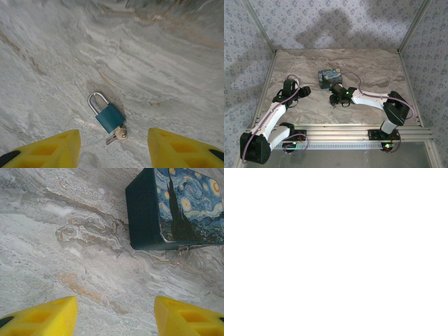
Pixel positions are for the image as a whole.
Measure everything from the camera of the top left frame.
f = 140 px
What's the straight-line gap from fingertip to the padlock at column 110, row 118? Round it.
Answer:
Approx. 0.05 m.
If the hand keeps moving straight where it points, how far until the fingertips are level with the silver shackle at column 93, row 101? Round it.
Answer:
Approx. 0.07 m.
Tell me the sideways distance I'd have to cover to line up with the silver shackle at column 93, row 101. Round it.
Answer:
Left by 0.02 m.
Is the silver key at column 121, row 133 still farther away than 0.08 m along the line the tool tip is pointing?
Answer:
No.
